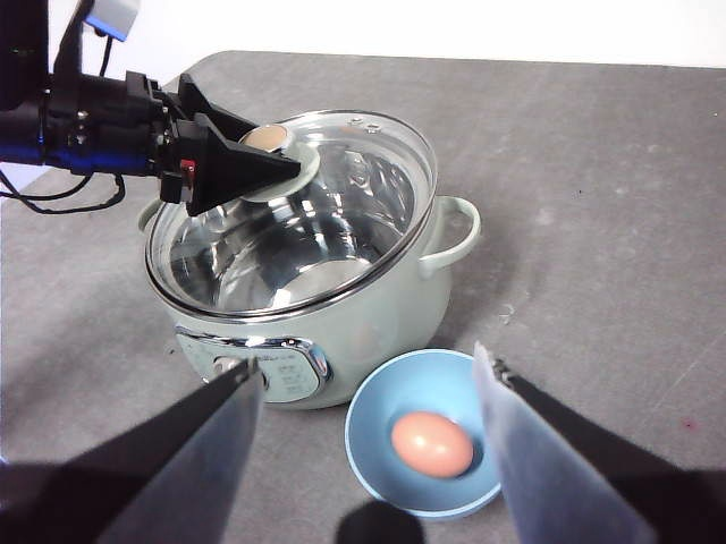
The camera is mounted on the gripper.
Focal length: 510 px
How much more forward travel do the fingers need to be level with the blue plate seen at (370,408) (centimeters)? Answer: 20.1
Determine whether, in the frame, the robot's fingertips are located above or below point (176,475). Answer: above
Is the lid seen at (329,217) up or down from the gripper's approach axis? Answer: down
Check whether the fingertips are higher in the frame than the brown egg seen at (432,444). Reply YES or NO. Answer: YES
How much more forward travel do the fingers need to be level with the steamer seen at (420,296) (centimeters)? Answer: 24.0
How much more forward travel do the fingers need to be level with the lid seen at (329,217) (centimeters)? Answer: 39.0
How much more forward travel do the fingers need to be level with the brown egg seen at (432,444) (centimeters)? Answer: 17.3
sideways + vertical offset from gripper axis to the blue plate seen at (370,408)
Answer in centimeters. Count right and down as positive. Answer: (-0.1, 16.0)
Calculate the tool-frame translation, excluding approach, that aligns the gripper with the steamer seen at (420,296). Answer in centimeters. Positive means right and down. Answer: (3.7, 8.7)
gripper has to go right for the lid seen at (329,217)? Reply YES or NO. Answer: NO
